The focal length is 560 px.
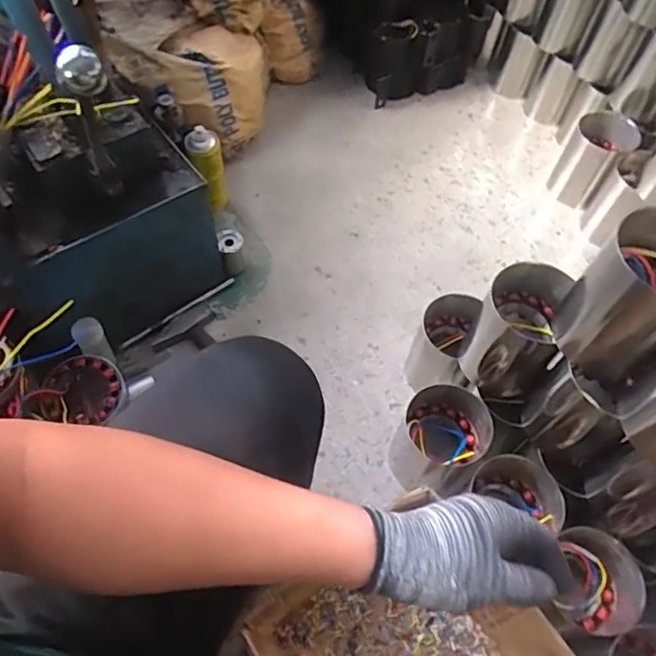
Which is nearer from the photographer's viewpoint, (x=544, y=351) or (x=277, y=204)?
(x=544, y=351)

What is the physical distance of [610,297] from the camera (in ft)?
1.99

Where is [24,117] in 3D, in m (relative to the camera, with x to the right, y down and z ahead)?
(-0.404, -0.280, 0.745)

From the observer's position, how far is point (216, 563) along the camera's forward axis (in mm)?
369

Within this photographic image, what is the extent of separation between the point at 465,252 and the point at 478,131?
1.232 feet

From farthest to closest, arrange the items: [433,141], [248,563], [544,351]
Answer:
1. [433,141]
2. [544,351]
3. [248,563]

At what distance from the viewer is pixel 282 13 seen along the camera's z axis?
1.21 meters

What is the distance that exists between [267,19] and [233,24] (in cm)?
8.0

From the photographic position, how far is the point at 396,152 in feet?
4.19

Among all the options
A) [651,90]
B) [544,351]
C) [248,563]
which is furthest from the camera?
[651,90]

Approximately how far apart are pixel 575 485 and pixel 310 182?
0.78m

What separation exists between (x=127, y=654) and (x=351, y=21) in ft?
4.32

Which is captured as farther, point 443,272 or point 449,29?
point 449,29

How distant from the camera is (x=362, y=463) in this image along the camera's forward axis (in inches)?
36.38

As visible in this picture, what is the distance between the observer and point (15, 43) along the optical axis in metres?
0.71

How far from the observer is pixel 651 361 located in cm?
62.5

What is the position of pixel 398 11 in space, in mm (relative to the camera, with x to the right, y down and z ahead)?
(153, -691, 1239)

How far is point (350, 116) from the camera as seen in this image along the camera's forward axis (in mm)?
1323

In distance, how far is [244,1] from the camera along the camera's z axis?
1.13 m

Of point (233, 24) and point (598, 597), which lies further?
point (233, 24)

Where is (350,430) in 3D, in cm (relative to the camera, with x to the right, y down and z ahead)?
(3.8, 16.9, 93.3)

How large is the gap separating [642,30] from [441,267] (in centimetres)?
57.0

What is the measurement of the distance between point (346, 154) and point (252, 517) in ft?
3.38
